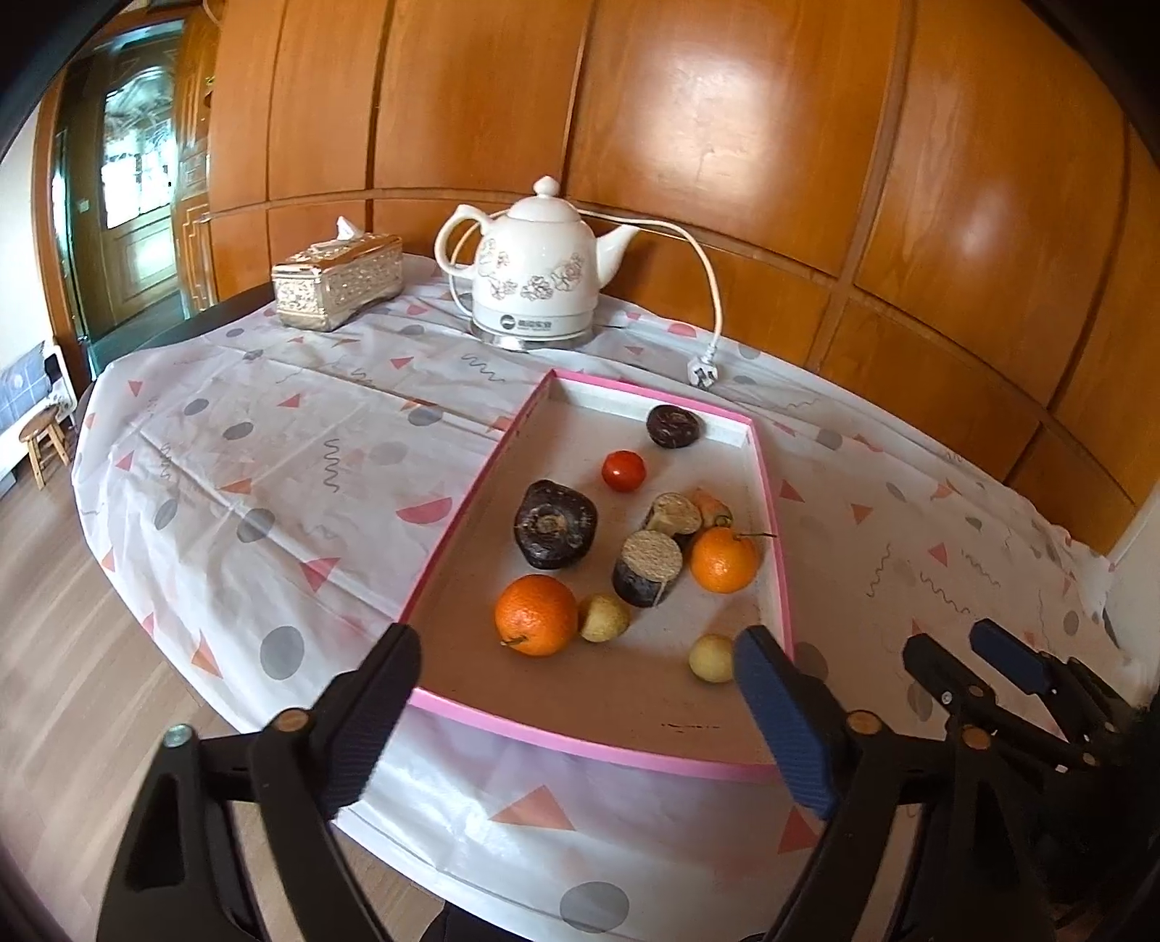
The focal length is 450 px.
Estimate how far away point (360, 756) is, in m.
0.069
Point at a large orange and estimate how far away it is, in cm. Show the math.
Pixel: (537, 619)
Endpoints: (494, 615), (578, 615)
Size in the image = 578 - 494 = 84 px
Physical size ~ 3.8 cm
Depth = focal length * physical size / size in the image = 450 * 3.8 / 84 = 20.4 cm
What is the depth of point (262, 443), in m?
0.306
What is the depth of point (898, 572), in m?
0.303
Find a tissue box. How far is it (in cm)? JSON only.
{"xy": [324, 282], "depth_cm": 44.0}
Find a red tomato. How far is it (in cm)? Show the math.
Pixel: (622, 472)
Endpoints: (602, 471), (646, 471)
Size in the image = 646 - 602 = 44 px
Physical size ~ 3.0 cm
Depth = focal length * physical size / size in the image = 450 * 3.0 / 44 = 30.7 cm
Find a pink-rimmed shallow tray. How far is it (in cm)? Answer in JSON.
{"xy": [626, 701], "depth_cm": 19.9}
